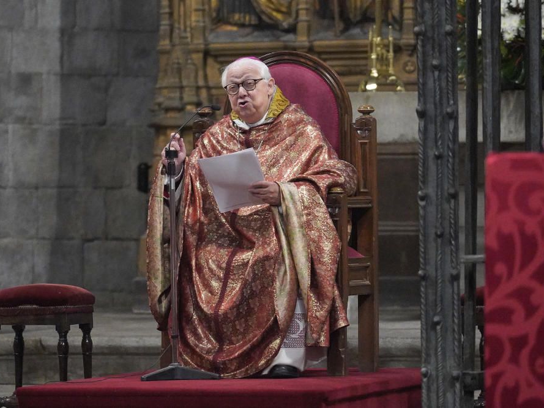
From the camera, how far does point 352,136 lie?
9931 mm

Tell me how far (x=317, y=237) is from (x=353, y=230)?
33.5 inches

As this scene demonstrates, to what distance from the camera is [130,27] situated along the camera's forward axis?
1804 centimetres

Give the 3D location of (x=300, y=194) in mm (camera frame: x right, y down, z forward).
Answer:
(101, -35, 9094)

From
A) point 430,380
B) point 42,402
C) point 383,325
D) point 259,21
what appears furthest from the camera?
point 259,21

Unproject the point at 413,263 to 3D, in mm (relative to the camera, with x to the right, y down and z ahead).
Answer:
(815, 344, 14527)

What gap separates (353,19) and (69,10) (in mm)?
2819

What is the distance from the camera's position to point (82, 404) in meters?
8.37

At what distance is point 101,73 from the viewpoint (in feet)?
59.1

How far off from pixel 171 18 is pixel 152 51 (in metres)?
1.53

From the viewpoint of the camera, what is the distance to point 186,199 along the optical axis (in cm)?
966

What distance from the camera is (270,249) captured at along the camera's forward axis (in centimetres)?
917

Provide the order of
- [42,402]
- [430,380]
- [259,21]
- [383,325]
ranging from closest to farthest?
1. [430,380]
2. [42,402]
3. [383,325]
4. [259,21]

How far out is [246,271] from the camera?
9.19m

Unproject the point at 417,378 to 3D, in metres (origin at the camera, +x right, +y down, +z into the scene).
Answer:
(0.54, 0.65, 9.40)

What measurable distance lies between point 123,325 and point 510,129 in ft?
7.88

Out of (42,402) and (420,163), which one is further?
(42,402)

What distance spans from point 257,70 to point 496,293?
3799 mm

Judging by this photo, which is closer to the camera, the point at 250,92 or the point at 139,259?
the point at 250,92

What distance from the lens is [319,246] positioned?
9095mm

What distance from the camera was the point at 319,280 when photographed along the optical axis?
29.7ft

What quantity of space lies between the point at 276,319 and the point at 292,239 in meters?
0.29
